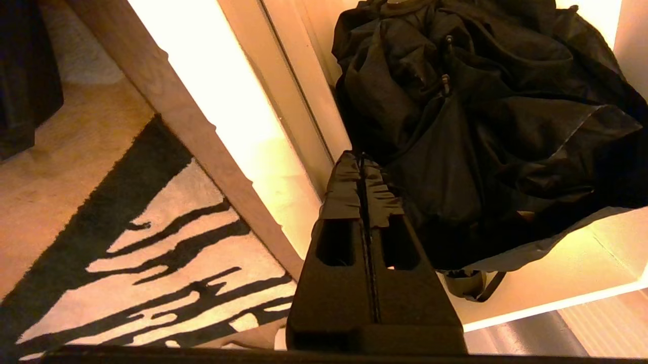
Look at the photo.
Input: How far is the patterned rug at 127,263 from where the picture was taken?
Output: ~674 millimeters
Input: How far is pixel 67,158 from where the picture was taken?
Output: ~525 millimeters
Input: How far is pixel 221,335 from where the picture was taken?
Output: ~861 millimeters
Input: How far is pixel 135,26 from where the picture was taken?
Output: ~436 millimeters
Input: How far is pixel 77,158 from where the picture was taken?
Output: ~527 millimeters
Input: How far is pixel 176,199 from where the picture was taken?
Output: ~598 millimeters
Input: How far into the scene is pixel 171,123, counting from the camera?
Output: ~515 millimeters
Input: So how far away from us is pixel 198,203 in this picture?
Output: ~609 millimeters
